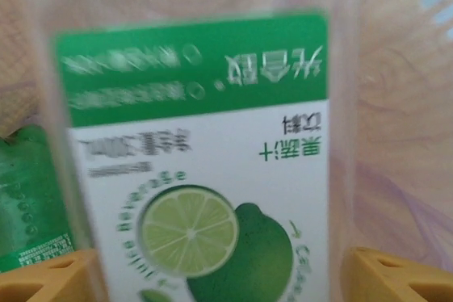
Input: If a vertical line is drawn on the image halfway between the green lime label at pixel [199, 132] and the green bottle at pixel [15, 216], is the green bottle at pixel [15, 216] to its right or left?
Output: left
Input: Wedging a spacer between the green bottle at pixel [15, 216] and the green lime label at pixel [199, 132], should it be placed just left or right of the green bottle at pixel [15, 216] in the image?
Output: right
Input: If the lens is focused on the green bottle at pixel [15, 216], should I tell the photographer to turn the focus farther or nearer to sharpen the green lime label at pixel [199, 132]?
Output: nearer
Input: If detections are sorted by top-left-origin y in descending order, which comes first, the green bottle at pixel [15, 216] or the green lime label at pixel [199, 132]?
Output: the green bottle
